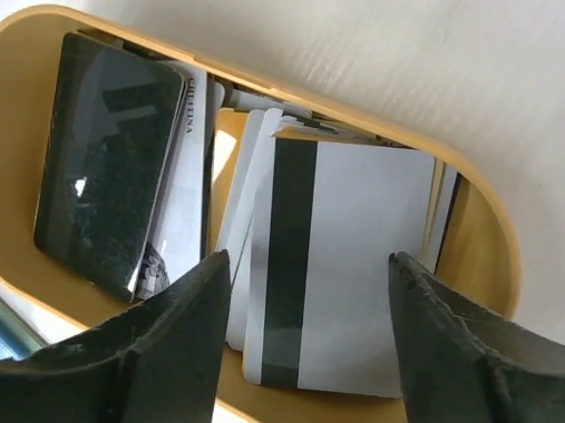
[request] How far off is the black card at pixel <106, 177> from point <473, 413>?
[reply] 0.145 m
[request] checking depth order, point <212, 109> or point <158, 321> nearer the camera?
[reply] point <158, 321>
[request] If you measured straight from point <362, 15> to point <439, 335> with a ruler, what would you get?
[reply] 0.118 m
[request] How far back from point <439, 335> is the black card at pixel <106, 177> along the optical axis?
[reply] 0.090 m
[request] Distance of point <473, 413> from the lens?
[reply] 0.066 m
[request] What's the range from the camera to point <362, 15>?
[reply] 0.161 m
